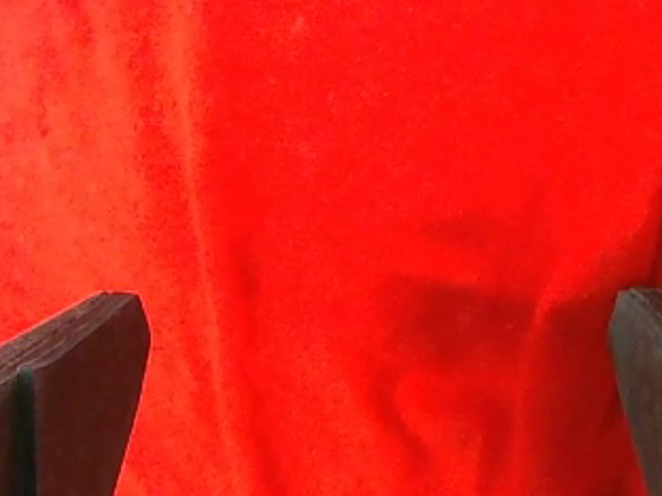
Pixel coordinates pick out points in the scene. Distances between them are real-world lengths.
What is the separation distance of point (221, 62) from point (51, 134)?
0.076 metres

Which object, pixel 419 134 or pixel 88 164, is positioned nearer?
pixel 419 134

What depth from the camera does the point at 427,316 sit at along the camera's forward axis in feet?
0.576

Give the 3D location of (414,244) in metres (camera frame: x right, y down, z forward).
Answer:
(0.018, -0.001, 0.172)

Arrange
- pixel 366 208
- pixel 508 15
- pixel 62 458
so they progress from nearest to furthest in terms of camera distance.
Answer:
pixel 62 458
pixel 508 15
pixel 366 208

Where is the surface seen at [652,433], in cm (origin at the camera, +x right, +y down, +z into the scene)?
(5.0, 2.9, 12.7)

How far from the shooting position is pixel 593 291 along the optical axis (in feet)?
0.502

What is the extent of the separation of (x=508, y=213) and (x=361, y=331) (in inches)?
1.73

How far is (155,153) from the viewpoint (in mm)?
216

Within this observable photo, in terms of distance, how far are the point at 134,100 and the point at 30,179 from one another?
0.052m

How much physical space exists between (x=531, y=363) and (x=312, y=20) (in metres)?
0.084

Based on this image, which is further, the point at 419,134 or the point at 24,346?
the point at 419,134

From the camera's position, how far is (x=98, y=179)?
232mm

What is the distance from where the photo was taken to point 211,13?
187 millimetres

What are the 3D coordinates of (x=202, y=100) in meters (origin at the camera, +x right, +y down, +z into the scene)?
(-0.029, -0.034, 0.194)

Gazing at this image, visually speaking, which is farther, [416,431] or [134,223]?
[134,223]

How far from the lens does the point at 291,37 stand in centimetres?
18.0

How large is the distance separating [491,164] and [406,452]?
68 millimetres

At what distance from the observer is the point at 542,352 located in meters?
0.161

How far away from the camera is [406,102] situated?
0.168 metres

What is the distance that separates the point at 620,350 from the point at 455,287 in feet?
0.125

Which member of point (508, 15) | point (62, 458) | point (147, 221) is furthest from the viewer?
point (147, 221)

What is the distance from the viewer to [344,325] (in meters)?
0.186
